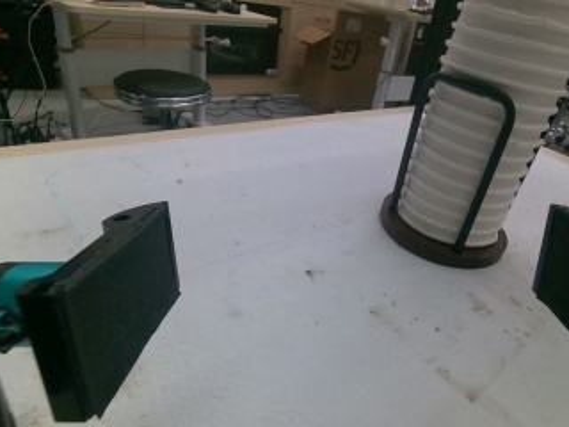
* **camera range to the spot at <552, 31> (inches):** 8.2
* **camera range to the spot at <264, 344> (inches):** 8.2
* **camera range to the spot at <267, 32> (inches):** 106.4
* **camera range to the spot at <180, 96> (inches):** 52.2
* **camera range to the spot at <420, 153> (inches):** 11.3
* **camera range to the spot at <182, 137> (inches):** 17.3
